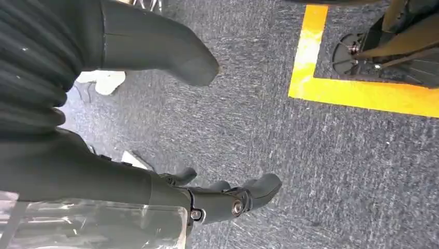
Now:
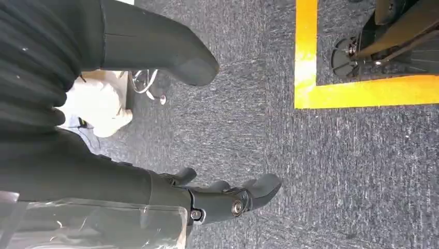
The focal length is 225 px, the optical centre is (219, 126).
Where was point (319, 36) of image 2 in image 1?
[327, 26]
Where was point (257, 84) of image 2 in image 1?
[255, 65]
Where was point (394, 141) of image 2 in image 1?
[375, 145]
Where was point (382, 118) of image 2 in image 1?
[369, 121]
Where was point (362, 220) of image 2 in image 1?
[329, 212]
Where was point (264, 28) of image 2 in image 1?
[273, 6]
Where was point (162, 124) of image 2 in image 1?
[155, 89]
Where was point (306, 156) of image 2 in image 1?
[290, 145]
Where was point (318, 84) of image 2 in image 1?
[315, 76]
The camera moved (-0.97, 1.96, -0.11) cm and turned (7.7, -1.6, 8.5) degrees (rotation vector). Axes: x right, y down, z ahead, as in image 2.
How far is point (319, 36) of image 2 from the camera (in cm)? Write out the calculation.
Same point in image 1: (327, 26)
Lens distortion: small
Corrected for the turn = (327, 26) rotated by (-7.7, 1.6, -8.5) degrees = (316, 45)
Parallax in y = 45 - 36 = 9 px, too small to triangulate
Depth: about 52.0 cm
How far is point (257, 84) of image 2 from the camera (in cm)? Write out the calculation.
Same point in image 1: (255, 65)
Lens distortion: small
Corrected for the turn = (255, 65) rotated by (-7.7, 1.6, -8.5) degrees = (253, 91)
Parallax in y = 91 - 84 = 7 px, too small to triangulate
Depth: about 63.8 cm
